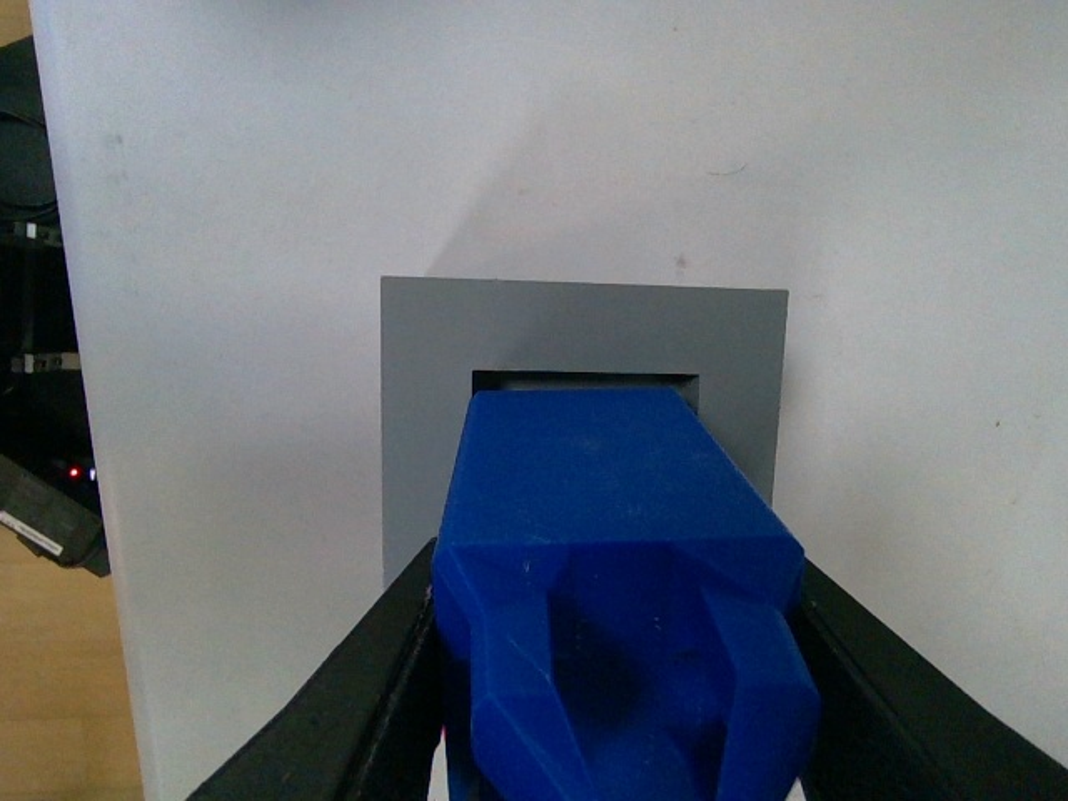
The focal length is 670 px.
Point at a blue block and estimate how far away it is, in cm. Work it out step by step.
Pixel: (618, 576)
Endpoints: (434, 595), (796, 595)
Size in pixels = 796 - 434 = 362 px
Physical size ~ 4.2 cm
Distance from the camera = focal length * physical size / size in pixels = 670 * 4.2 / 362 = 7.8 cm
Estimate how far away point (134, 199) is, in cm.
21.1
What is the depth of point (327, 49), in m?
0.21
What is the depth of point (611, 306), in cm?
14.4
